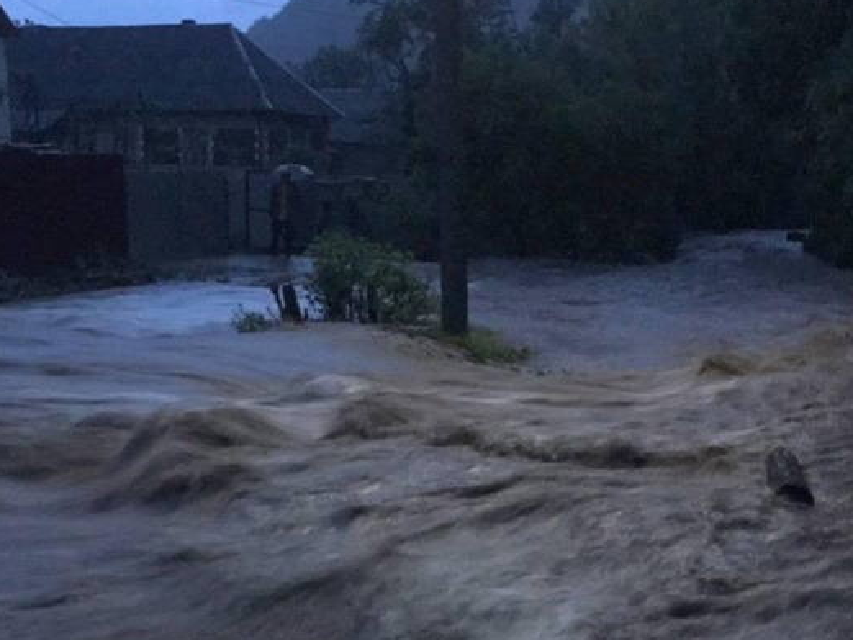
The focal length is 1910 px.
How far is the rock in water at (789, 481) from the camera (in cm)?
665.2
